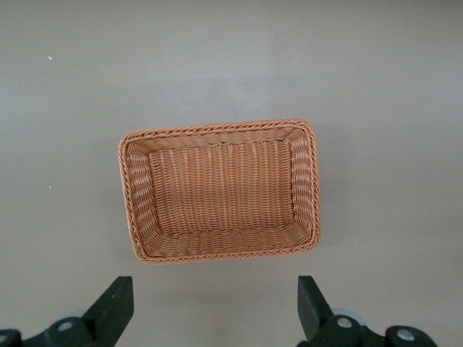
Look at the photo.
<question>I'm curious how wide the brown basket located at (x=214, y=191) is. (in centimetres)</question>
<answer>It's about 24 cm across.</answer>
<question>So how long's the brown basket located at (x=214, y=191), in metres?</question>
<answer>I make the brown basket located at (x=214, y=191) about 0.34 m.</answer>
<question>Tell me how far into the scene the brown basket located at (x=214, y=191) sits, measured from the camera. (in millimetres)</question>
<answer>I'd say 550 mm.</answer>
